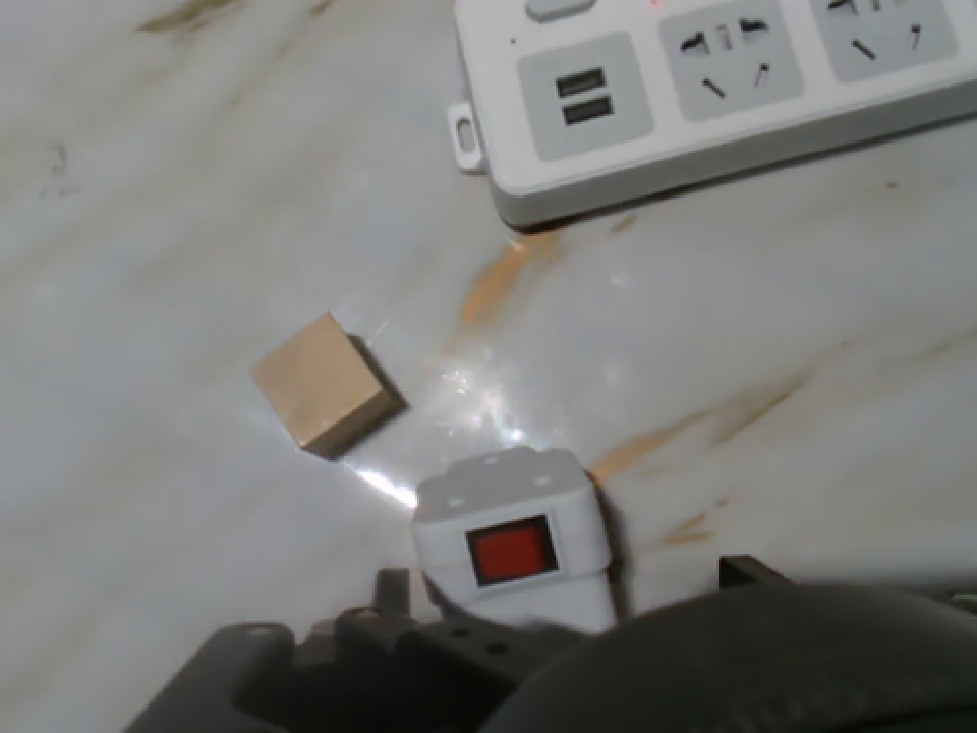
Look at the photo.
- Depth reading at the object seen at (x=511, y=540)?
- Roughly 0.207 m.
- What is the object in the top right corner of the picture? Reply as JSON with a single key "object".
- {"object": "white power strip"}
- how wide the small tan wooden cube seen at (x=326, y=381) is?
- Roughly 0.032 m.
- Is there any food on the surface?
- No, there's no food in view.
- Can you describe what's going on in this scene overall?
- A dark gripper reaches in from the bottom edge over a glossy, marble-patterned surface. A small tan block sits left of centre, a white device with a red switch is close to the gripper, and a white power strip with sockets and USB ports lies at the upper right. Bright reflections shine off the surface near the middle.
